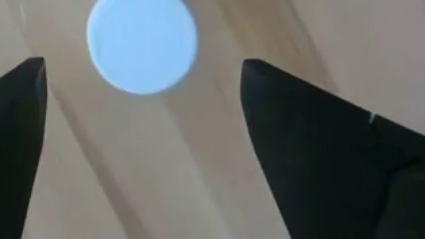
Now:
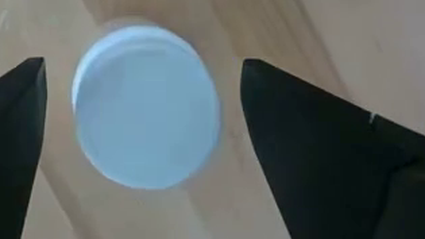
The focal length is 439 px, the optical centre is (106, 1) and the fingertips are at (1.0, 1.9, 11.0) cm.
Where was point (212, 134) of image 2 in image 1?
[189, 61]
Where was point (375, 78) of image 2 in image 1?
[344, 46]
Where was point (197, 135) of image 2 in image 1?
[180, 57]
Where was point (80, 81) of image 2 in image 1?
[92, 23]
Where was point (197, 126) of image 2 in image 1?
[180, 50]
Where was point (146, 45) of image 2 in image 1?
out of view
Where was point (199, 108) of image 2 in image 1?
[181, 43]
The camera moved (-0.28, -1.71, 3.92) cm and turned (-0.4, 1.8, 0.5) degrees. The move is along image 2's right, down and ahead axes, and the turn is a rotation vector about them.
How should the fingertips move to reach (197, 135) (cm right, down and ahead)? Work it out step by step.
Same point in image 1: (180, 57)
Lens distortion: small
With the camera's turn undone = (180, 57) rotated by (0.4, -1.8, -0.5) degrees = (166, 53)
Parallax in y = 53 - 135 = -82 px
Pixels from centre = 53 - 1 = 52 px
Depth = (focal length * move down - pixels from centre * move ahead) / parallax = (439 * (-1.71) - 52 * 3.92) / (-82) = (-750.69 - 203.84) / (-82) = -954.53 / (-82) = 11.6 cm
Right of the camera = (x - centre x) * depth / focal length = (197 - 106) * 11.6 / 439 = 2.4 cm
Down from the camera = (y - centre y) * depth / focal length = (135 - 1) * 11.6 / 439 = 3.5 cm
Offset = (right, down, depth) - fingertips = (2.4, 3.5, 11.6) - (1.0, 1.9, 11.0) = (1.4, 1.6, 0.6) cm
Is that point where the fingertips would close? maybe
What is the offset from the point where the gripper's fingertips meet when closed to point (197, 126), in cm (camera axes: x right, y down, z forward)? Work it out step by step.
Same point in image 1: (180, 50)
Lens distortion: small
With the camera's turn undone = (180, 50) rotated by (0.4, -1.8, -0.5) degrees = (166, 46)
Parallax in y = 46 - 126 = -80 px
Pixels from centre = 46 - 1 = 45 px
Depth = (focal length * move down - pixels from centre * move ahead) / parallax = (439 * (-1.71) - 45 * 3.92) / (-80) = (-750.69 - 176.4) / (-80) = -927.09 / (-80) = 11.6 cm
Right of the camera = (x - centre x) * depth / focal length = (197 - 106) * 11.6 / 439 = 2.4 cm
Down from the camera = (y - centre y) * depth / focal length = (126 - 1) * 11.6 / 439 = 3.3 cm
Offset = (right, down, depth) - fingertips = (2.4, 3.3, 11.6) - (1.0, 1.9, 11.0) = (1.4, 1.4, 0.6) cm
Is that point where the fingertips would close? maybe
